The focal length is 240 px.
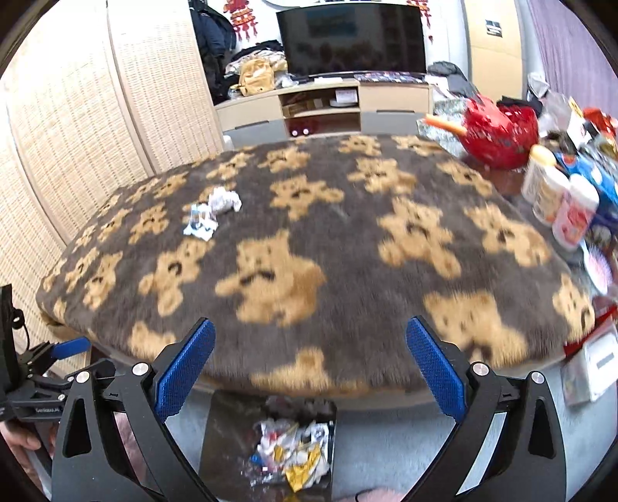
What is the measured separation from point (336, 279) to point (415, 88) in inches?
59.84

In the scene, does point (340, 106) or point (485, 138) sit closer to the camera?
point (485, 138)

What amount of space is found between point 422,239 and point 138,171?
38.02 inches

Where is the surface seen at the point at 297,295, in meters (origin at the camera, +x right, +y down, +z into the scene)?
(-0.011, 0.039, 0.225)

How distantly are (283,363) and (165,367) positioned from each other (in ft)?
0.413

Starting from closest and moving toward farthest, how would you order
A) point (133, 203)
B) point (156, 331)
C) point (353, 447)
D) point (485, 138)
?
point (156, 331)
point (485, 138)
point (353, 447)
point (133, 203)

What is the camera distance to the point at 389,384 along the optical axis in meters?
0.160

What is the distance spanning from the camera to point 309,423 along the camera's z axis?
0.403 meters

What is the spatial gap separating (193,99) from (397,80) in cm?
118.9

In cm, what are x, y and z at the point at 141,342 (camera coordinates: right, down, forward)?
(-18.9, 10.0, 20.7)

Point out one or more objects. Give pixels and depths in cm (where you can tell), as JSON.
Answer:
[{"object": "dark screen", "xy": [352, 39]}, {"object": "TV stand", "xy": [325, 106], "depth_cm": 142.7}, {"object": "red bag", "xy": [498, 135]}]

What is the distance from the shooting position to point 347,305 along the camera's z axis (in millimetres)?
208

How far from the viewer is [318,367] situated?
0.567 feet

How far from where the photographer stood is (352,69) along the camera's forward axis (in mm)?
1357

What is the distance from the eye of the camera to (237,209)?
1.154ft

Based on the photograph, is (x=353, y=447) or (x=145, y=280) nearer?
(x=145, y=280)

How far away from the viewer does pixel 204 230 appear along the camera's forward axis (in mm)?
317

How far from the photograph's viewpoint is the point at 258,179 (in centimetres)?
42.1
